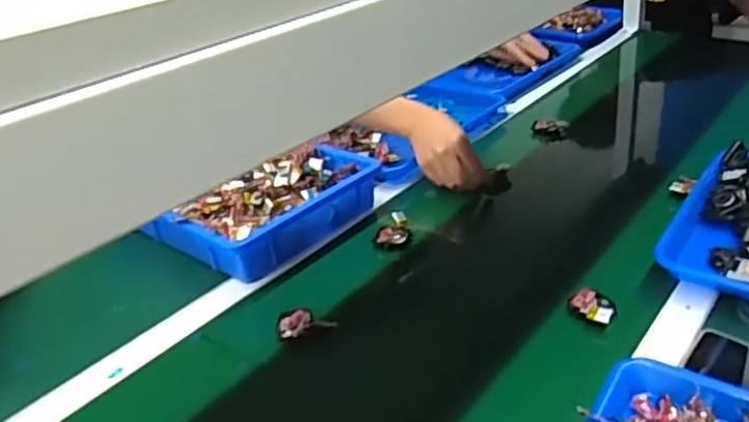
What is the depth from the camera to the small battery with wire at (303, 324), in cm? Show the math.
Edges: (278, 338), (336, 321)
Real size parallel to the image plane ≈ 6.3 cm
Size in the image = sqrt((336 - 278)^2 + (338 - 321)^2) = 60 px
Focal length ≈ 660 px
Distance = focal length * real size / size in the image = 660 * 6.3 / 60 = 69.3 cm
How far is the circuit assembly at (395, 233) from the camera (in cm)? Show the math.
Edges: (393, 211), (393, 250)
Real size parallel to the image plane ≈ 5.0 cm
Size in the image = 250 - 211 = 39 px
Distance = focal length * real size / size in the image = 660 * 5.0 / 39 = 84.6 cm
